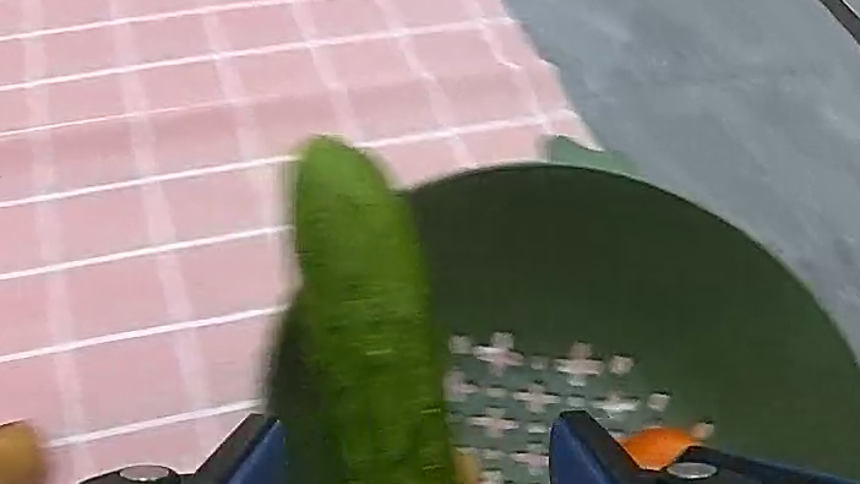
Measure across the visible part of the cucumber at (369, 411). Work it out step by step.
Real size ≈ 3.2 cm
Edge pixels: (323, 420), (442, 399)
Apparent size = √((442 − 323)² + (420 − 399)²) = 121 px
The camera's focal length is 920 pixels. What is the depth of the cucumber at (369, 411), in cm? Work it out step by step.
Distance from the camera = focal length × real size ÷ apparent size = 920 × 3.2 ÷ 121 = 24.3 cm
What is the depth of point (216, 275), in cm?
35.4
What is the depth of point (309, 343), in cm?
24.3
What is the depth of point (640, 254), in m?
0.320
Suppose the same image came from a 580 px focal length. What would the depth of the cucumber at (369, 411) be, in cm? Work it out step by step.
Distance from the camera = focal length × real size ÷ apparent size = 580 × 3.2 ÷ 121 = 15.3 cm
